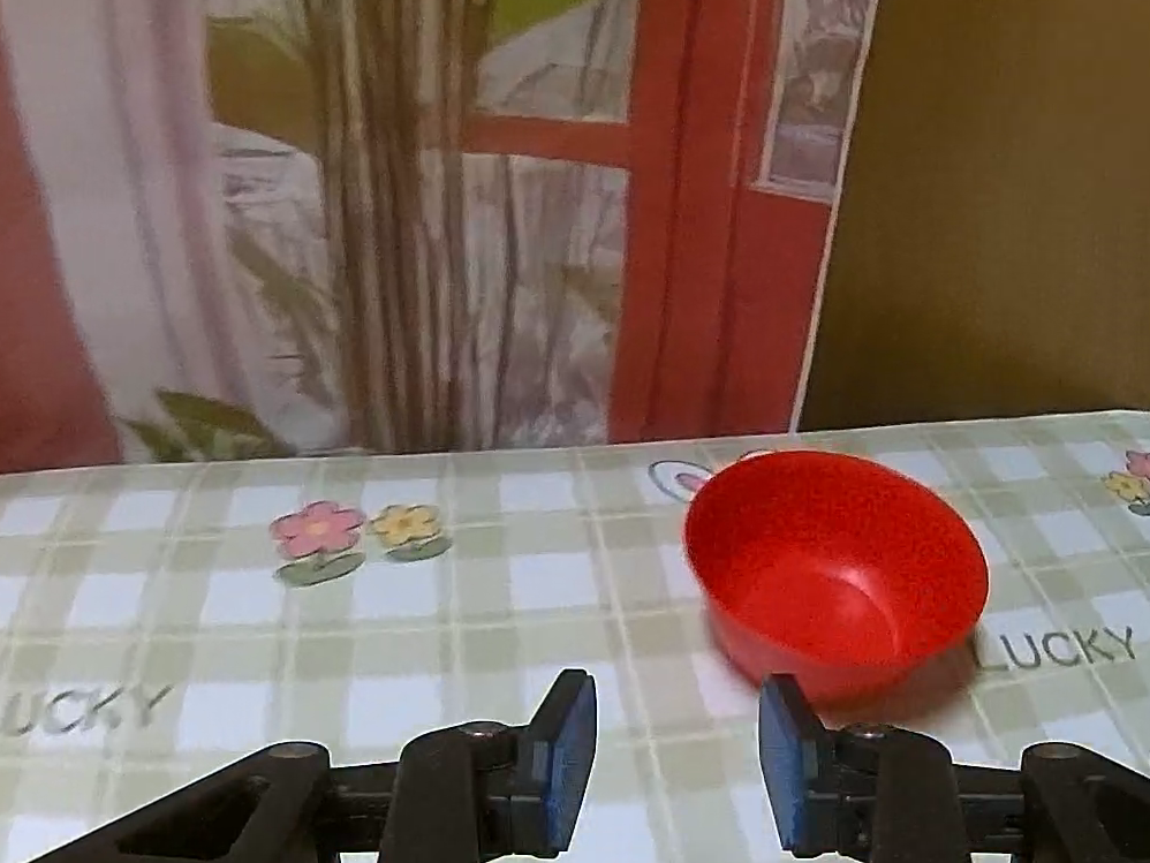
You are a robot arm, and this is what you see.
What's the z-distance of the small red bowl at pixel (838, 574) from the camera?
~14.3 in
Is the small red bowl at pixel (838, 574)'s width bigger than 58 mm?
Yes
